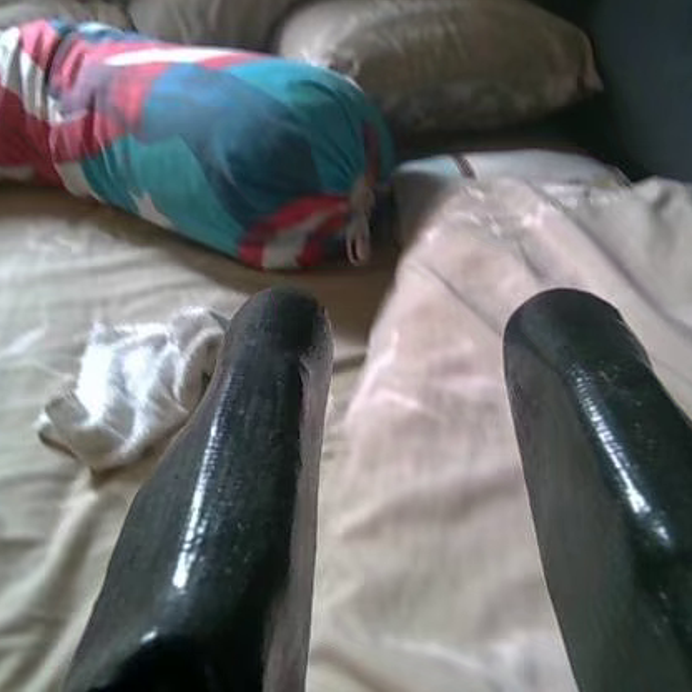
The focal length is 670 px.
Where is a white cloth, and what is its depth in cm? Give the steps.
Position in the image: (137, 391)
Endpoints: (86, 464), (174, 317)
Size in pixels = √((174 − 86)² + (464 − 317)²) = 171 px
Real size ≈ 14.2 cm
Distance = focal length × real size ÷ size in pixels = 670 × 14.2 ÷ 171 = 55.6 cm
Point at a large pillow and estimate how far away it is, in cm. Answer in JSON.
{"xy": [255, 155], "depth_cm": 58.4}
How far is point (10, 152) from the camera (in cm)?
80.8
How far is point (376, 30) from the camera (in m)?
0.781
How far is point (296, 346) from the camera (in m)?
0.082
